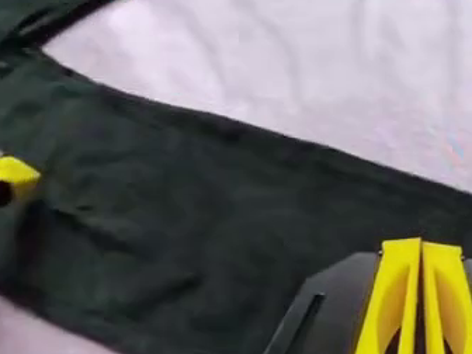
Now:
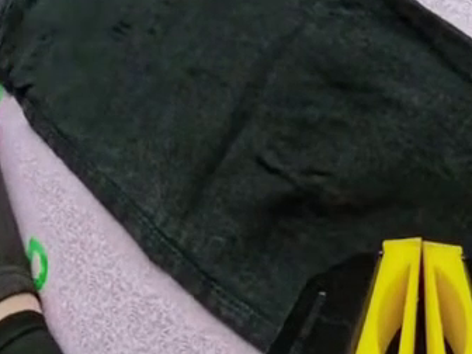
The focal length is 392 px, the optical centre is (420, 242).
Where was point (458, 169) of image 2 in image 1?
[141, 178]
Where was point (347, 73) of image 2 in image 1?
[88, 150]
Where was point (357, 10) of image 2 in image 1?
[91, 112]
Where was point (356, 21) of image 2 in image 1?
[91, 119]
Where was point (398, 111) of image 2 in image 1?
[111, 160]
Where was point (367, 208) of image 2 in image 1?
[102, 220]
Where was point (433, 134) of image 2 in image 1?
[128, 164]
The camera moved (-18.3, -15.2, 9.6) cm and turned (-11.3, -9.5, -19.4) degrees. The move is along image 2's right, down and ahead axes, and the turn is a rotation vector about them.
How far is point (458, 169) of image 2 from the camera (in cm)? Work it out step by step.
Same point in image 1: (141, 178)
Lens distortion: too large to triangulate
Depth by eye ≈ 22.2 cm
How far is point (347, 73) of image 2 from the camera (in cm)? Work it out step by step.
Same point in image 1: (88, 150)
Lens distortion: too large to triangulate
Depth by eye ≈ 23.4 cm
